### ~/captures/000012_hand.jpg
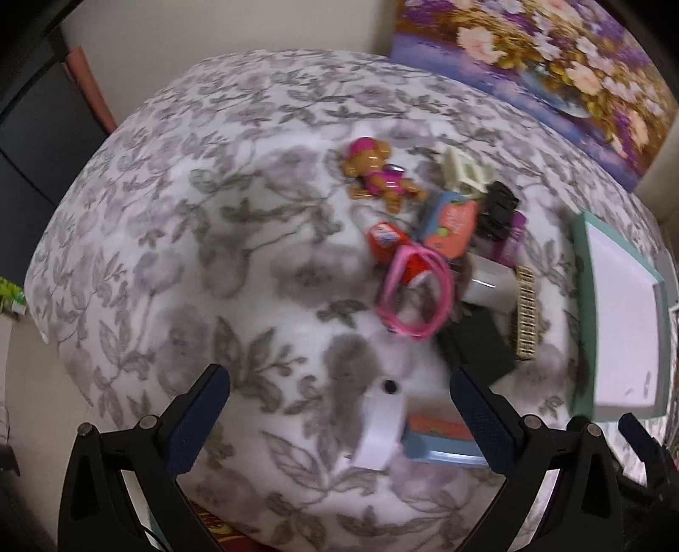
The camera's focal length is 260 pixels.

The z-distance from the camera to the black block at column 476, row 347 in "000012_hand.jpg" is 154 millimetres.
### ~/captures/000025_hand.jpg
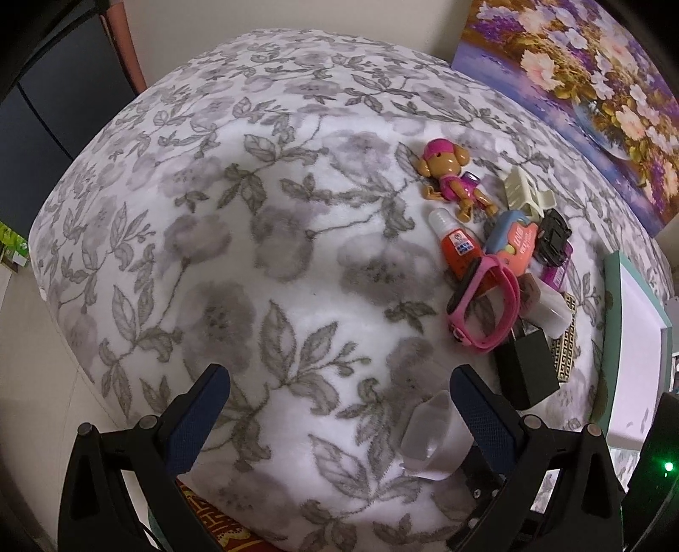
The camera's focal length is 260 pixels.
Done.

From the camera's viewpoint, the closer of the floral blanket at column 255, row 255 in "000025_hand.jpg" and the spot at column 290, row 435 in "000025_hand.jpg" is the spot at column 290, row 435 in "000025_hand.jpg".
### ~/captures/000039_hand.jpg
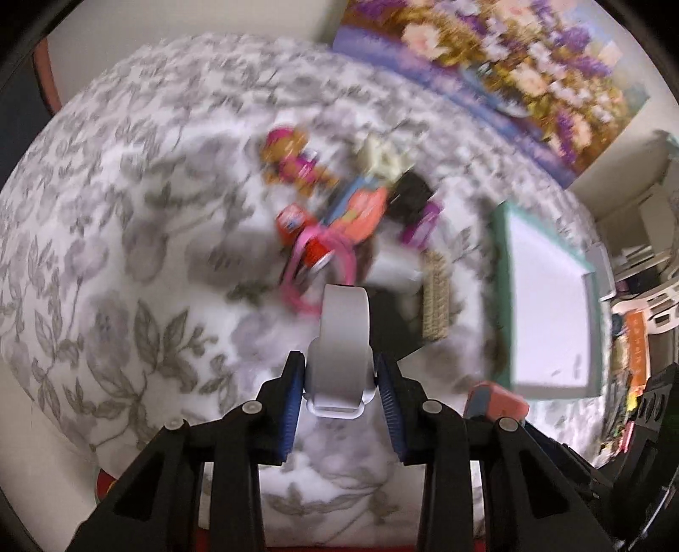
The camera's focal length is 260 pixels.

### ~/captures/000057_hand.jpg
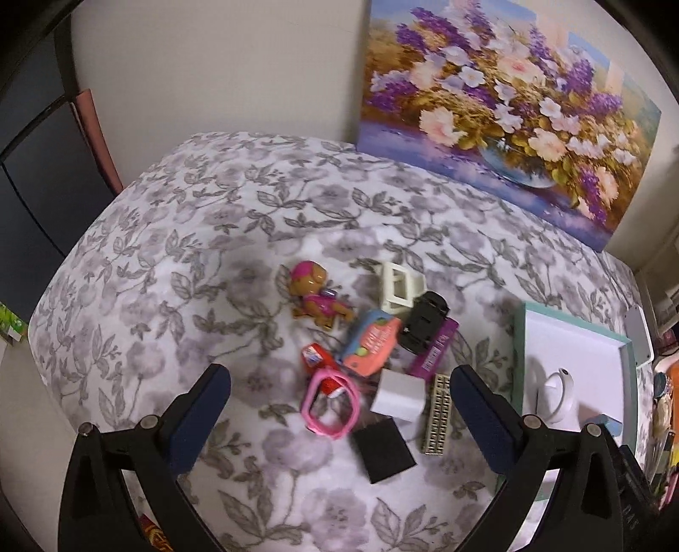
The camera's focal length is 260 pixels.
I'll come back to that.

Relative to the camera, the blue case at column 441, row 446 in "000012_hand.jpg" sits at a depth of 124 millimetres.
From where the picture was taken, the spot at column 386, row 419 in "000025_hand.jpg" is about 154 millimetres away.
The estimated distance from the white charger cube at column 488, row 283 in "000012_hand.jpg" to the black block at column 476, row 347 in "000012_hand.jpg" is 45 millimetres.
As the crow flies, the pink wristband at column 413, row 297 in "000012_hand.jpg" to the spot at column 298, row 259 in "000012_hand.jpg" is 96 millimetres.
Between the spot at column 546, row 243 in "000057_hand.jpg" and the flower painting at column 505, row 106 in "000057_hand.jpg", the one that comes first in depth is the flower painting at column 505, row 106 in "000057_hand.jpg".
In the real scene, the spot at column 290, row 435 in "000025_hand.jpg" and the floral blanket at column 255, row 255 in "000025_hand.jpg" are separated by 128 millimetres, point to point.
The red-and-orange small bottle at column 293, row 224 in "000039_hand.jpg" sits 196 millimetres from the camera.
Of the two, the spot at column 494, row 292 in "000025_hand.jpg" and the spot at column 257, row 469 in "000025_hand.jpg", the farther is the spot at column 494, row 292 in "000025_hand.jpg".
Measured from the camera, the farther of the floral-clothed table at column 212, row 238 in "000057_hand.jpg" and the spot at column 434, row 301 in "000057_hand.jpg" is the floral-clothed table at column 212, row 238 in "000057_hand.jpg".
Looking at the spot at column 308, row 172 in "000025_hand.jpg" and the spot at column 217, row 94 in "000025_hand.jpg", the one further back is the spot at column 217, row 94 in "000025_hand.jpg".
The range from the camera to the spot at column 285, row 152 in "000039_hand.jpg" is 207 millimetres.
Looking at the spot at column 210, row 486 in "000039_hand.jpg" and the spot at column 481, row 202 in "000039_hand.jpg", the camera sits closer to the spot at column 210, row 486 in "000039_hand.jpg".
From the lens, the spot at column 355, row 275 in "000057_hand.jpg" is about 310 millimetres away.
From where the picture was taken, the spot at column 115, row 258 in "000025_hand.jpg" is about 181 millimetres away.
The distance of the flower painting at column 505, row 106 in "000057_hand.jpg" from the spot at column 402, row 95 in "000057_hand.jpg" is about 185 millimetres.
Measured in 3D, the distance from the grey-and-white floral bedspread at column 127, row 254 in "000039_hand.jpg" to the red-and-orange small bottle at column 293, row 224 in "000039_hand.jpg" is 152 millimetres.
